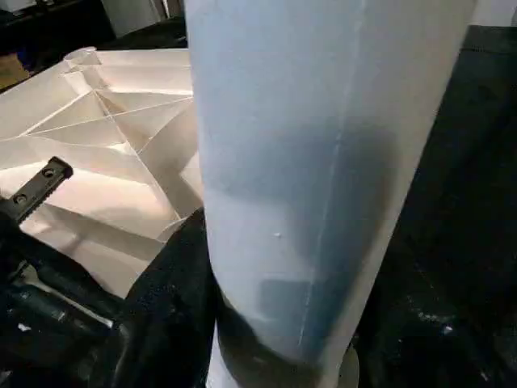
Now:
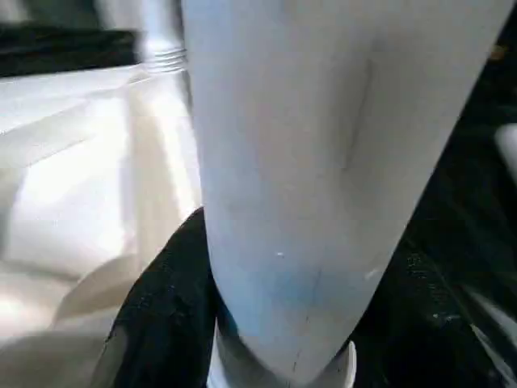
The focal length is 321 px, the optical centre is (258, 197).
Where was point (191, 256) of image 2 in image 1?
on the gripper
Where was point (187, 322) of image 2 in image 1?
on the gripper
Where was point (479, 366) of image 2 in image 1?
on the gripper
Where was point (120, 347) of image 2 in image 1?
on the gripper
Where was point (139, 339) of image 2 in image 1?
on the gripper
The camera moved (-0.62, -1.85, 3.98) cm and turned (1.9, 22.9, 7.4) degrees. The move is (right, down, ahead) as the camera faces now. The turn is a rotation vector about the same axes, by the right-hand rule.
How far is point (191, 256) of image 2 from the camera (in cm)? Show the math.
In image 1: it moves with the camera, so can't triangulate
Depth ≈ 7.0 cm
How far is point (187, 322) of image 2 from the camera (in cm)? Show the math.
In image 1: it moves with the camera, so can't triangulate
Depth ≈ 6.0 cm
